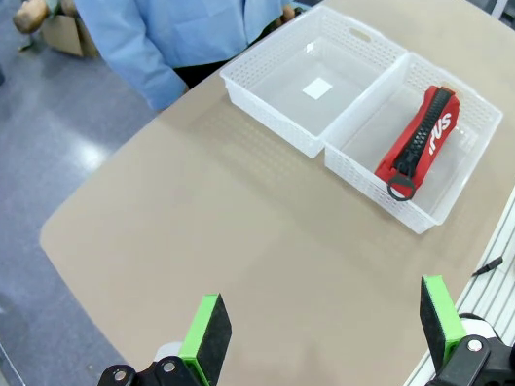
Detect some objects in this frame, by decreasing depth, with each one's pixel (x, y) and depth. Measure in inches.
cardboard box: [63, 33]; 69.7 in
white plastic basket: [297, 82]; 26.0 in
white plastic basket: [356, 143]; 23.7 in
red pencil case: [405, 167]; 19.3 in

